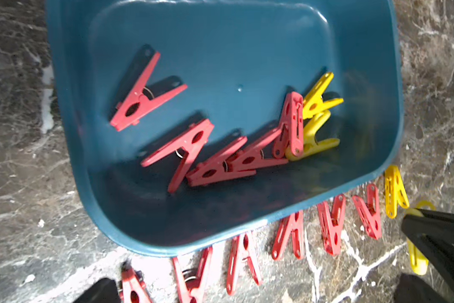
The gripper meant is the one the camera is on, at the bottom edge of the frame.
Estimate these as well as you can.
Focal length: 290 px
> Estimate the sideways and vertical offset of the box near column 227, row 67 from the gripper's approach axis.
2.1 centimetres to the left; 2.3 centimetres up
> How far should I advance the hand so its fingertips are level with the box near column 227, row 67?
16.7 centimetres
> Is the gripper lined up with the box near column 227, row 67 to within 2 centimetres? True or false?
false
